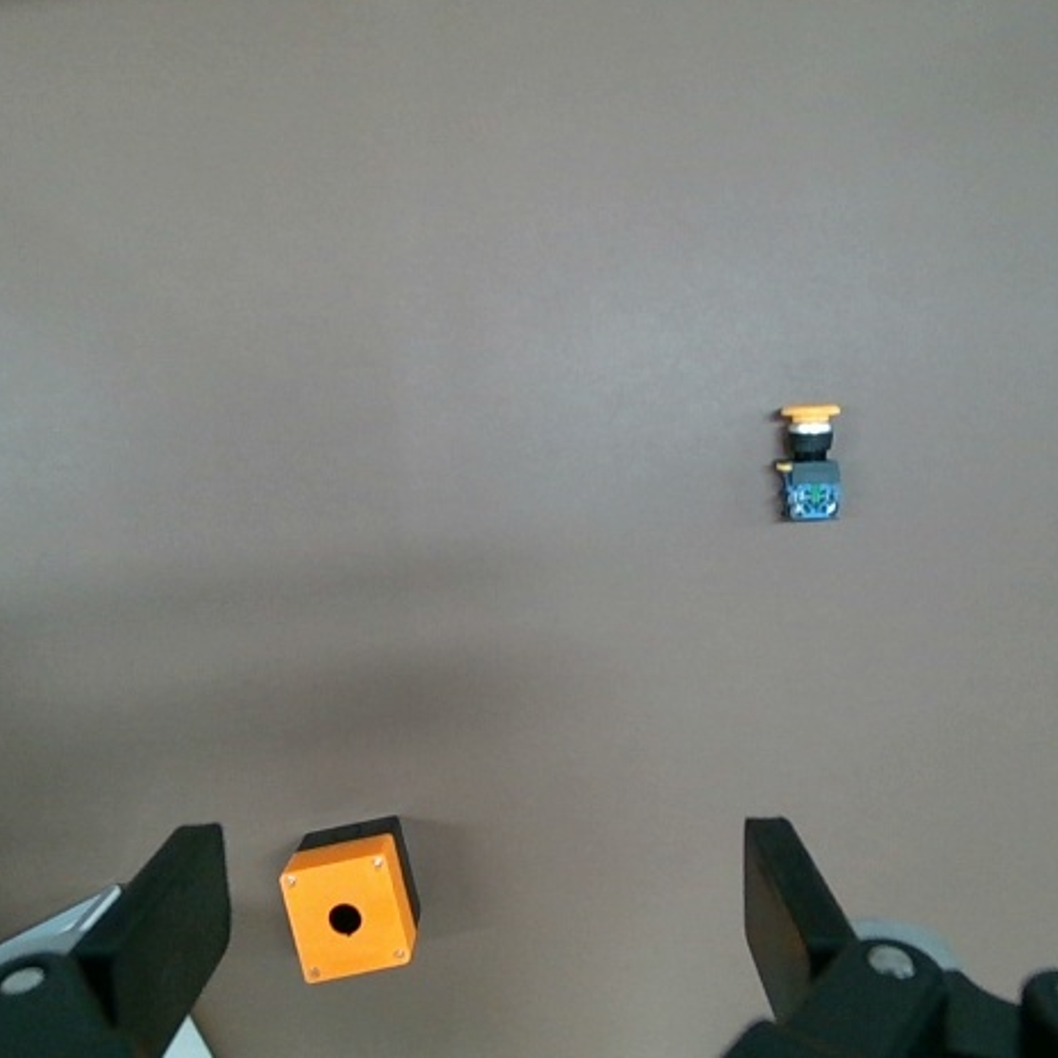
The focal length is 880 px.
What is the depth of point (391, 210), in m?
0.599
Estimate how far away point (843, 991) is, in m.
0.100
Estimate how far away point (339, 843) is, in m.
0.613
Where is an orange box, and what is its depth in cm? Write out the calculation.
Location: (348, 888)
Edges: (334, 830), (368, 971)
Size in pixels = √((368 − 334)² + (971 − 830)²) = 145 px
Real size ≈ 9.6 cm
Depth = focal length × real size ÷ size in pixels = 880 × 9.6 ÷ 145 = 58.3 cm
